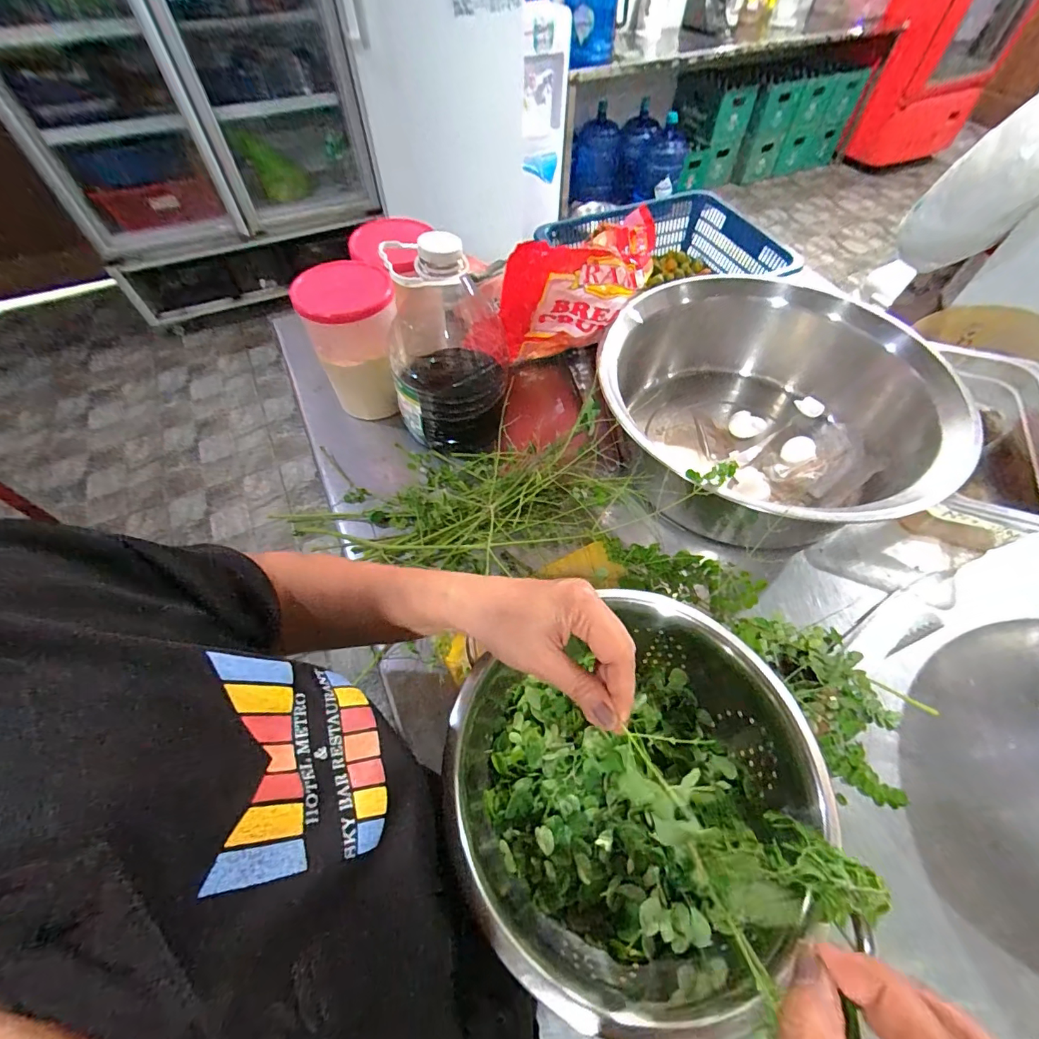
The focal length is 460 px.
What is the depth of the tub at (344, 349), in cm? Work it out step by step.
Edge pixels: (349, 260), (355, 418)
Real size ≈ 23.1 cm
Size in pixels = √((355 - 349)² + (418 - 260)²) = 158 px
Distance = focal length · real size / size in pixels = 460 · 23.1 / 158 = 67.3 cm
